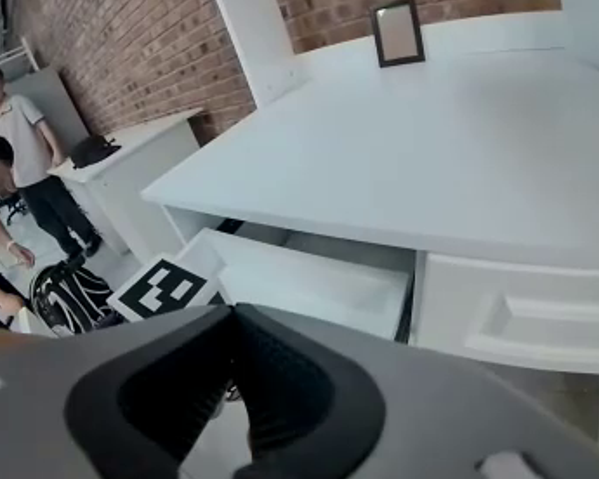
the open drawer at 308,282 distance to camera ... 0.39 m
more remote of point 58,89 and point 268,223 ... point 58,89
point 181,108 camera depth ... 1.09 m
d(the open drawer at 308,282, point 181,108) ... 1.15 m
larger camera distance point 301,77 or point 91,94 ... point 91,94
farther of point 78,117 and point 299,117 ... point 78,117
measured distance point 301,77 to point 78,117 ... 2.15 m
